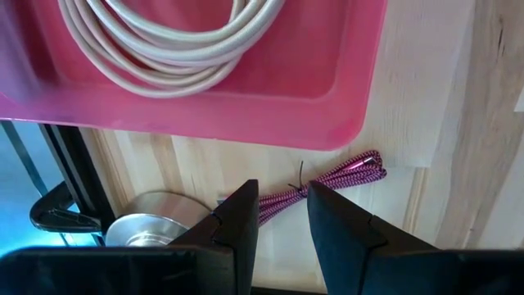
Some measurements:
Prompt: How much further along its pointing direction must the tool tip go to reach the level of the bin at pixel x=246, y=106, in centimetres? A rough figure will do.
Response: About 11 centimetres along the axis.

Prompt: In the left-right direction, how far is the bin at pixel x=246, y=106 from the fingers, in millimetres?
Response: 24 millimetres to the left, roughly.

